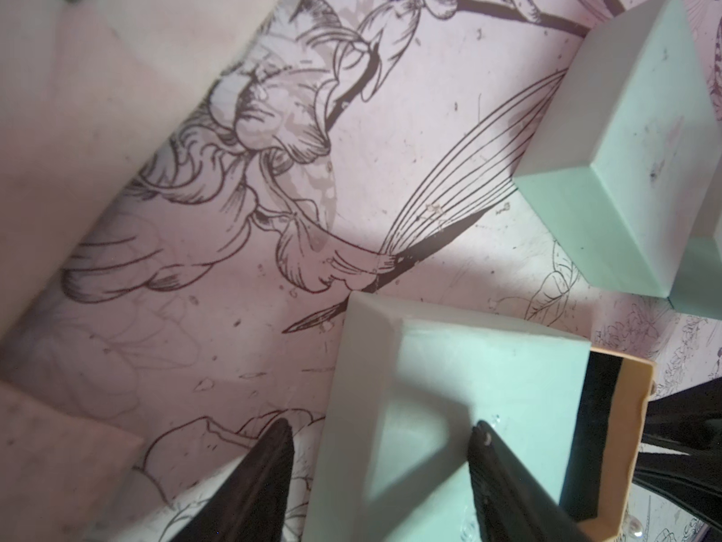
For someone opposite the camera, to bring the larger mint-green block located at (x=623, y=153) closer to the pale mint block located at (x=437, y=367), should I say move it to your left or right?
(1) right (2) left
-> 1
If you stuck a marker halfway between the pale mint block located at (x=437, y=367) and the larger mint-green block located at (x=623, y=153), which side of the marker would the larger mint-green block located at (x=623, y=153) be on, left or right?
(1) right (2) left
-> 1
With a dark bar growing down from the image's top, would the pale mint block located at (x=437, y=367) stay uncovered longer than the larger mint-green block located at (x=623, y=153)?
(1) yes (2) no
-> 1
